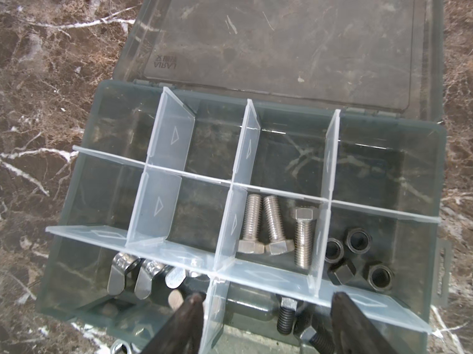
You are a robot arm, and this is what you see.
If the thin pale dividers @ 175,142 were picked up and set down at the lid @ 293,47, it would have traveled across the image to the right.
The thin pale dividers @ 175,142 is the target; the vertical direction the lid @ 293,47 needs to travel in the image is down.
